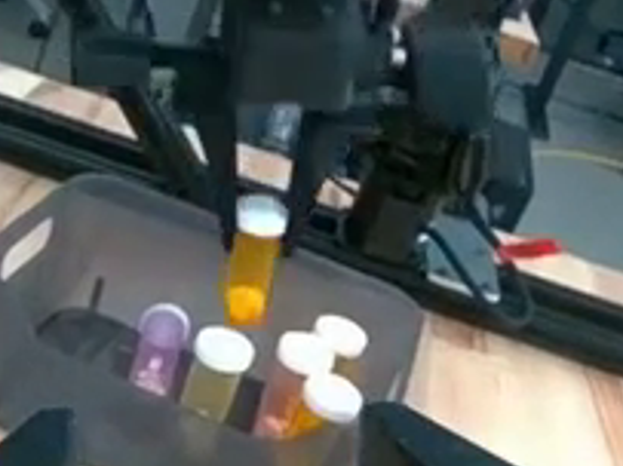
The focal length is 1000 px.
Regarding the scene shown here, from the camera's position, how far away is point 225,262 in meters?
0.521

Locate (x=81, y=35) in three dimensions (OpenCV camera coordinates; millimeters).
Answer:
(-101, -86, 430)

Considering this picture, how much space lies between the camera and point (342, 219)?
2.342ft

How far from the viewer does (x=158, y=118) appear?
668 mm

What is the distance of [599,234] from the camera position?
10.865ft

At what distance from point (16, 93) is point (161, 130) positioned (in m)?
0.184

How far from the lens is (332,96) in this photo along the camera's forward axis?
15.89 inches

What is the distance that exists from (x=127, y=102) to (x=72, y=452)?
58.9 cm

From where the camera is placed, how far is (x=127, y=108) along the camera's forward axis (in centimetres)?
66.4

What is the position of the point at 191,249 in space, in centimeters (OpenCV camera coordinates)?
(-6.4, 0.9, 52.1)

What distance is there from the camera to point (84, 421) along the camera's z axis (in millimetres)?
417

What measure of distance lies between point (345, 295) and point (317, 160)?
0.269ft

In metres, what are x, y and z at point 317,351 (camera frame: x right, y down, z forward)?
(0.001, 0.055, 0.471)

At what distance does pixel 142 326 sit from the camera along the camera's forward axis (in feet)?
1.707

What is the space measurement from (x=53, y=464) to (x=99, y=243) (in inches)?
17.72

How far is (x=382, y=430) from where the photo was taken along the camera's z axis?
0.331ft
